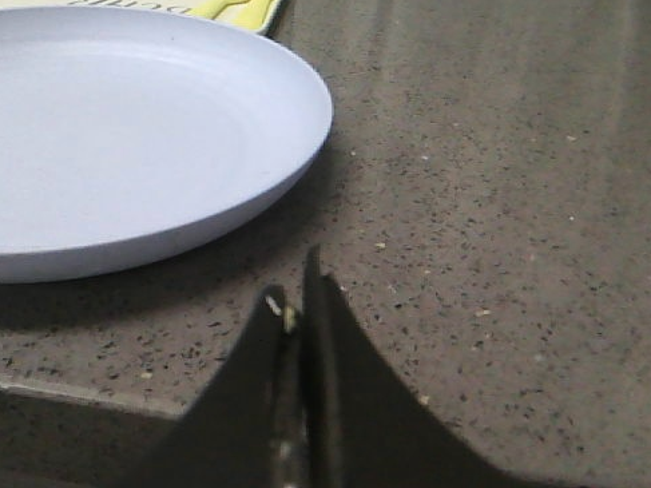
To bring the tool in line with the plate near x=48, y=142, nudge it left.
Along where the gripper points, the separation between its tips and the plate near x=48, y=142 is 17.9 centimetres.
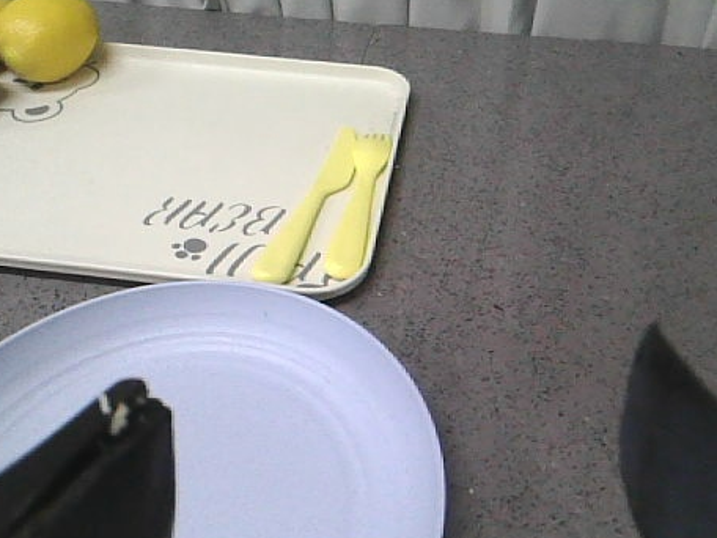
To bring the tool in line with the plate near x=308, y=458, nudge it left.
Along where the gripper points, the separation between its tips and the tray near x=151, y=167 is 39.9 centimetres.
